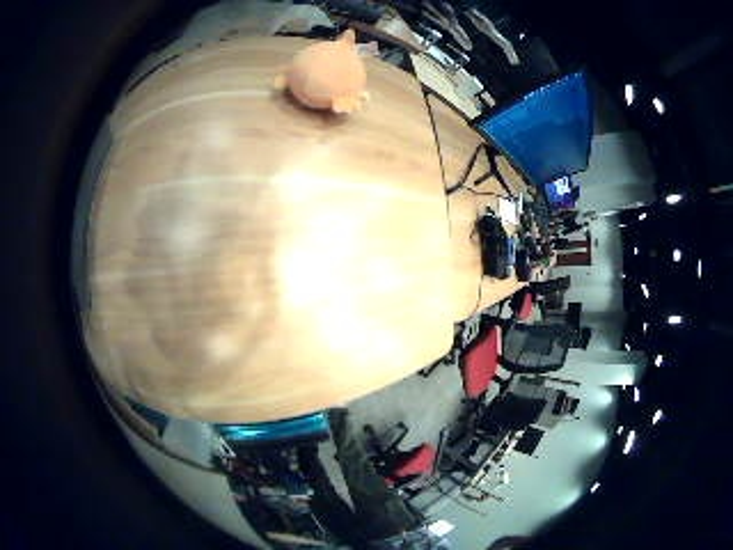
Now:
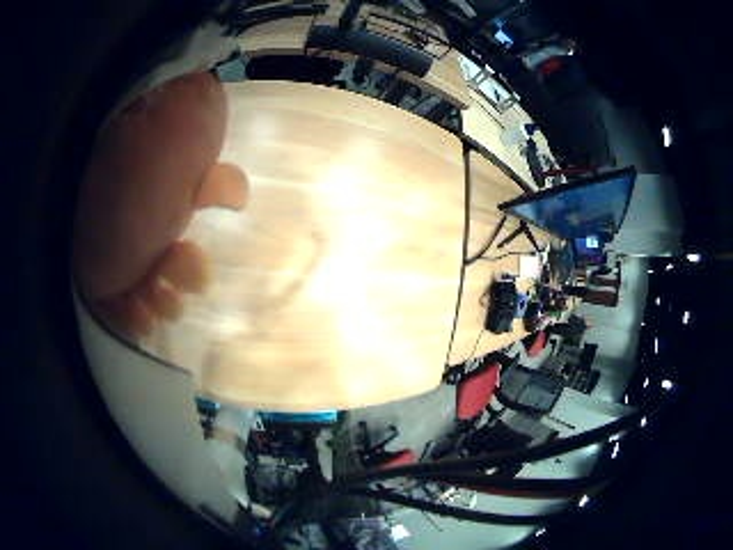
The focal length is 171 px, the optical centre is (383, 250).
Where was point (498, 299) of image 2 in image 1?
[489, 234]
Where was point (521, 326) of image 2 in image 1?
[514, 275]
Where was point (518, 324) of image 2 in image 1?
[512, 272]
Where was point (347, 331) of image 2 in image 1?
[304, 261]
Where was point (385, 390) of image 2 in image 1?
[386, 365]
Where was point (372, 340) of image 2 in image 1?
[348, 276]
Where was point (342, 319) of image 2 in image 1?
[295, 242]
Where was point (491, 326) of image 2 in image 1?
[489, 268]
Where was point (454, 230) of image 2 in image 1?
[427, 146]
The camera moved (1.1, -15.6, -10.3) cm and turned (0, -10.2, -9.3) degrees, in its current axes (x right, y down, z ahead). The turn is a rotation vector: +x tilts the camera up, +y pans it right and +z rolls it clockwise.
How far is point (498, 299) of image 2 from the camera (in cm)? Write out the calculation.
Match in image 1: (489, 234)
Lens distortion: too large to triangulate
Depth ≈ 49.9 cm
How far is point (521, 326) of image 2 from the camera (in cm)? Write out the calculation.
Match in image 1: (514, 275)
Lens distortion: too large to triangulate
Depth ≈ 66.5 cm
